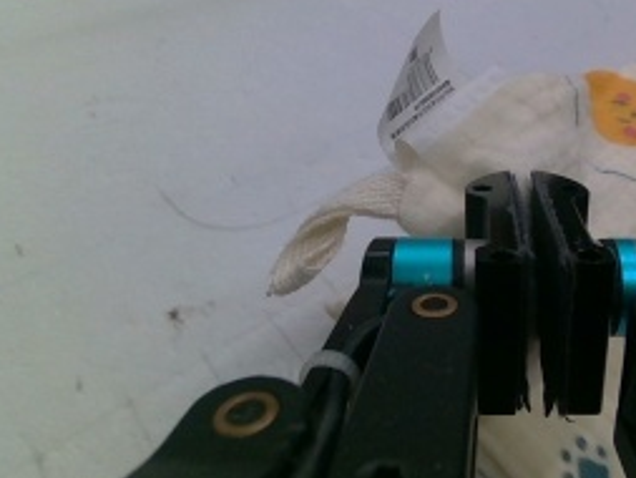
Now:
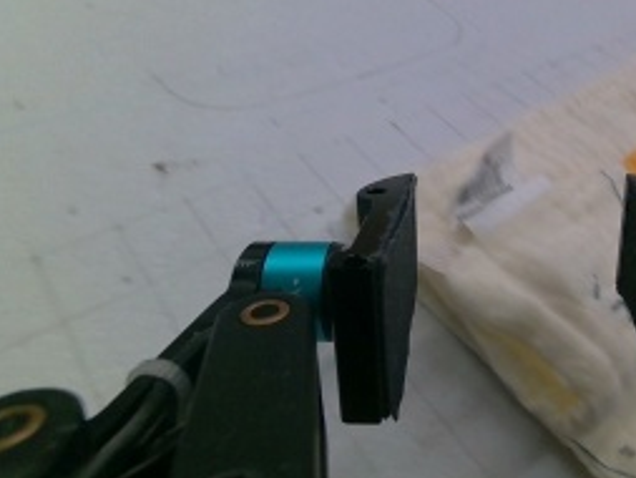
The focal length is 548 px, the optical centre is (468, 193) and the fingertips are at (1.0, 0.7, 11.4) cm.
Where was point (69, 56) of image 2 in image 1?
[72, 181]
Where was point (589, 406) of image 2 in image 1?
out of view
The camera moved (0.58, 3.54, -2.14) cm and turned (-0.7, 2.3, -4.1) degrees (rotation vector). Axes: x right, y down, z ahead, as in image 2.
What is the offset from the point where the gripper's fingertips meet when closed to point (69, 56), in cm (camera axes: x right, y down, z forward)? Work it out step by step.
Same point in image 1: (72, 181)
Lens distortion: small
With the camera's turn undone = (72, 181) rotated by (0.7, -2.3, 4.1) degrees = (39, 144)
Shift in y = 144 - 56 = 88 px
Pixels from centre = 144 - 193 = -49 px
Depth = (focal length * move down - pixels from centre * move ahead) / shift = (548 * 3.54 - (-49) * (-2.14)) / 88 = (1939.92 - 104.86) / 88 = 1835.06 / 88 = 20.9 cm
Right of the camera ≈ -15.4 cm
Down from the camera ≈ -5.3 cm
From the fingertips = (right, down, depth) - fingertips = (-15.4, -5.3, 20.9) - (1.0, 0.7, 11.4) = (-16.4, -6.0, 9.5) cm
Would closing now pinch that exact spot? no
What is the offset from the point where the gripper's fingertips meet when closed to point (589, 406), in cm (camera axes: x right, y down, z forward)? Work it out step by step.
Same point in image 1: out of view, so can't triangulate
Depth ≈ 13.5 cm
Right of the camera = (x - centre x) * depth / focal length = (589 - 468) * 13.5 / 548 = 3.0 cm
Down from the camera = (y - centre y) * depth / focal length = (406 - 193) * 13.5 / 548 = 5.2 cm
From the fingertips = (right, down, depth) - fingertips = (3.0, 5.2, 13.5) - (1.0, 0.7, 11.4) = (2.0, 4.5, 2.1) cm
Would closing now pinch that exact spot? no
